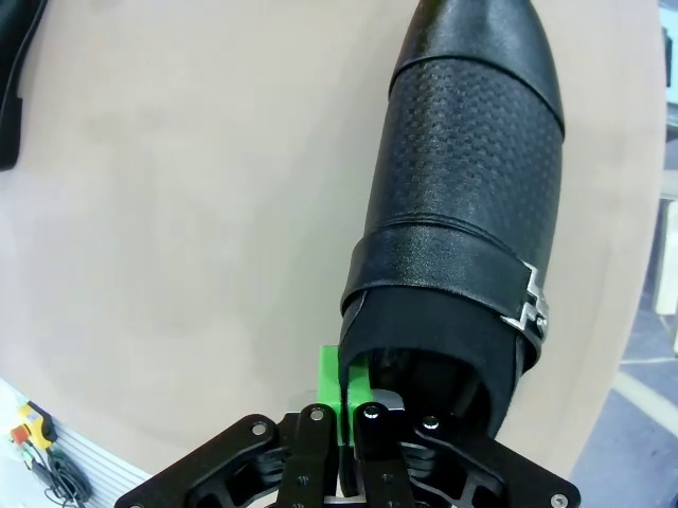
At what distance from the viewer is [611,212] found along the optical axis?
0.556 feet

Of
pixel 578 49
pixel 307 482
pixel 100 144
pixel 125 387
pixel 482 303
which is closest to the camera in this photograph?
pixel 307 482

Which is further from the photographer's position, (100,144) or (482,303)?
(100,144)

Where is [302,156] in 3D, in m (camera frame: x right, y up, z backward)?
(-0.020, 0.059, -0.208)

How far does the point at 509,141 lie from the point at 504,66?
1.33 inches

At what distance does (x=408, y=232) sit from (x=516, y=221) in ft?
0.12

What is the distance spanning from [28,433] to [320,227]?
0.82m

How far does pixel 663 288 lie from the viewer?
771 mm

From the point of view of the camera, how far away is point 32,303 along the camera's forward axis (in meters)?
0.32

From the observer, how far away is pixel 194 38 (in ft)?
0.68

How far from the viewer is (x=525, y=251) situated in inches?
4.68

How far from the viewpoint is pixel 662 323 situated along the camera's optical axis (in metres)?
0.78

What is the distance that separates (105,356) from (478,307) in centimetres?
32.2

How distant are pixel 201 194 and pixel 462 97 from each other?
6.61 inches

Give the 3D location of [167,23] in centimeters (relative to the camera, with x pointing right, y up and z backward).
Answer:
(-11.6, 16.2, -21.0)

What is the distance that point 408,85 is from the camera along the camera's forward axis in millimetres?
140

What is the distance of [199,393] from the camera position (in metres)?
0.27

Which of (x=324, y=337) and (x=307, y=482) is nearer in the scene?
(x=307, y=482)

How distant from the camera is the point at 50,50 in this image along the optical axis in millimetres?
244

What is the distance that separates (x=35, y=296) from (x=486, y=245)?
16.45 inches

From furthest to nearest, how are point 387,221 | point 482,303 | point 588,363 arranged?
point 588,363 → point 387,221 → point 482,303

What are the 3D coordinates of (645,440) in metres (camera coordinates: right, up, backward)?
(1.174, -0.684, -1.009)

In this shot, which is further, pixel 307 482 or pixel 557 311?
pixel 557 311
